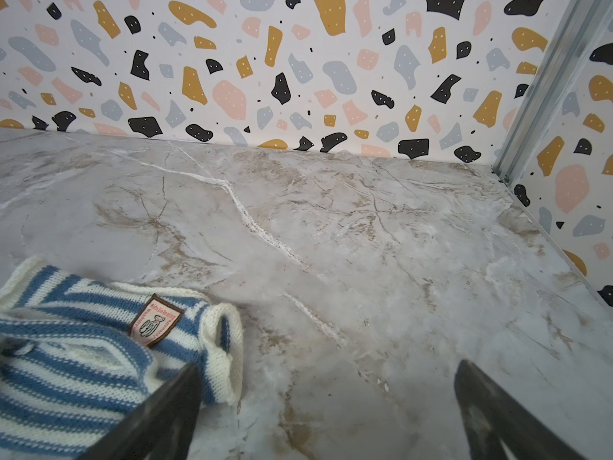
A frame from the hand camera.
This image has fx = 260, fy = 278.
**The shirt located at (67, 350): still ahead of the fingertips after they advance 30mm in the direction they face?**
yes

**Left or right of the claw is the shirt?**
left

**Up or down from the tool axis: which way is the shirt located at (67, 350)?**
down

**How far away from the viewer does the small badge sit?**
198mm

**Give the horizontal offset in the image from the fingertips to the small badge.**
left: 131mm

